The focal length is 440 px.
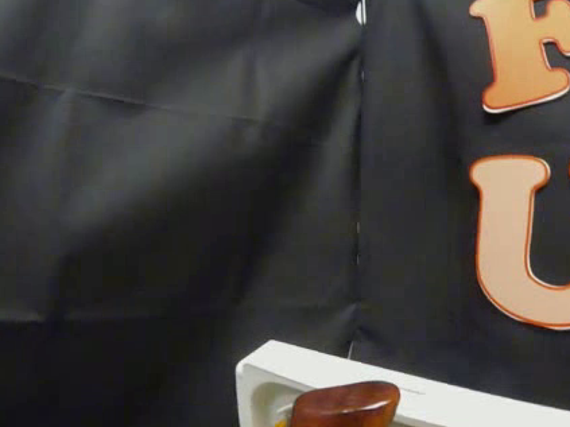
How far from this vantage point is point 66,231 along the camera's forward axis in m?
0.713

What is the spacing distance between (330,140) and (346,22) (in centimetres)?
35.9

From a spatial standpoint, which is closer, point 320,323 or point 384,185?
point 384,185

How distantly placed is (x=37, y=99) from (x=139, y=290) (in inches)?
18.16

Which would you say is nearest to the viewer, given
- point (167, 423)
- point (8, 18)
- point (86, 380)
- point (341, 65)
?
point (8, 18)

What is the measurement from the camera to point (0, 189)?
624 millimetres

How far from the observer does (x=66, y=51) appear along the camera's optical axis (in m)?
0.676

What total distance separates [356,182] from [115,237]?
0.526 metres

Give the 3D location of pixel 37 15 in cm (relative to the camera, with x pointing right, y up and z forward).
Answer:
(-45.9, 41.1, 61.7)

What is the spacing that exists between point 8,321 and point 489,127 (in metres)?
0.889

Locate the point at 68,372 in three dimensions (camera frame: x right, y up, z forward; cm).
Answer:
(-41.7, -33.1, 69.4)

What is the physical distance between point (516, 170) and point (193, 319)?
0.729 m

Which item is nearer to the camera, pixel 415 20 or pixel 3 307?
pixel 3 307

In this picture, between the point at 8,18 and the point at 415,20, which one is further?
the point at 415,20

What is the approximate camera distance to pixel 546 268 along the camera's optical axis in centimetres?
54.6

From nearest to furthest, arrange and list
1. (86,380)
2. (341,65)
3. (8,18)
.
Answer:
1. (8,18)
2. (86,380)
3. (341,65)

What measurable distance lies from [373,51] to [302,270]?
58.9 cm

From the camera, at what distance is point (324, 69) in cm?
98.6

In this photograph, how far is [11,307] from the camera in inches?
24.49

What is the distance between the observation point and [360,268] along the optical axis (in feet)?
2.948

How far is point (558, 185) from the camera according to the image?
53.3cm

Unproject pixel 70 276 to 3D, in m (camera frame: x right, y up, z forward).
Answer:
(-0.394, -0.126, 0.716)

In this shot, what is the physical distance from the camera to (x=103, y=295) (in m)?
0.765
